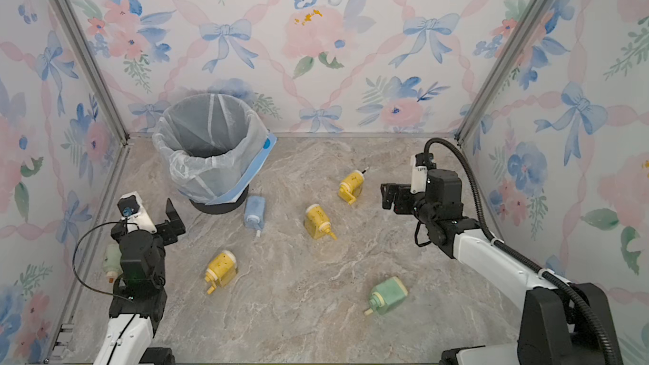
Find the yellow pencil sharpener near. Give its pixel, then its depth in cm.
(221, 271), 84.8 cm
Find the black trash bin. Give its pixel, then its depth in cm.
(212, 210), 103.4 cm
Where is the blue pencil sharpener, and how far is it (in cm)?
(255, 206), 95.9 cm
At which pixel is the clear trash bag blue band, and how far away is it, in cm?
(218, 143), 103.1 cm
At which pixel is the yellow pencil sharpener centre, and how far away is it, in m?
(317, 222), 0.932 m
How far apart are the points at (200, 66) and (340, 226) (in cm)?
62.7
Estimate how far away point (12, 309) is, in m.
0.738
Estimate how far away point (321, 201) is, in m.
1.064
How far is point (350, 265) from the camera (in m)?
0.940
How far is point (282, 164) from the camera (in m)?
1.159
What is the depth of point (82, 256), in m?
1.000
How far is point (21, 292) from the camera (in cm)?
76.8
